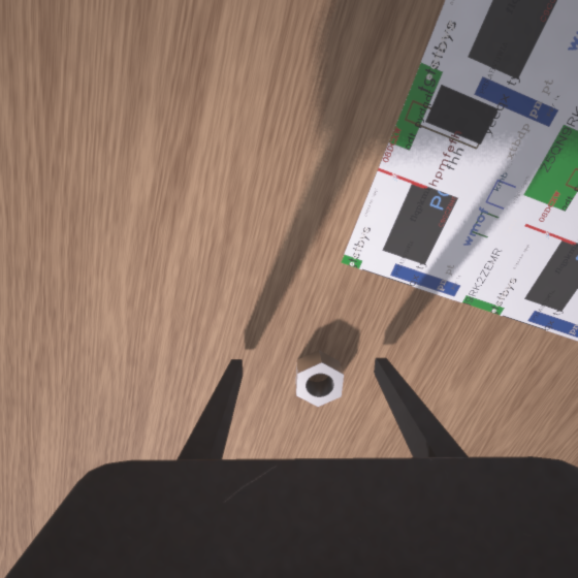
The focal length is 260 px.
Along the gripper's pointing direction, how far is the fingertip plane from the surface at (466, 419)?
The surface at (466, 419) is 10 millimeters ahead.
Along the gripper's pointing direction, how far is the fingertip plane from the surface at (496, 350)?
The surface at (496, 350) is 9 millimeters ahead.
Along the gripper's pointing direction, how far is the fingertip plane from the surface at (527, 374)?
The surface at (527, 374) is 10 millimeters ahead.
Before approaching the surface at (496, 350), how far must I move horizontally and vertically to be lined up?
Roughly 114 millimeters to the right and 4 millimeters up.
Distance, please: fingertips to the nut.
19 millimeters.
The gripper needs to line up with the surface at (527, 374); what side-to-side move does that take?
For the surface at (527, 374): 138 millimeters to the right.
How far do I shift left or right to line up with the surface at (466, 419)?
Just about 106 millimeters to the right.
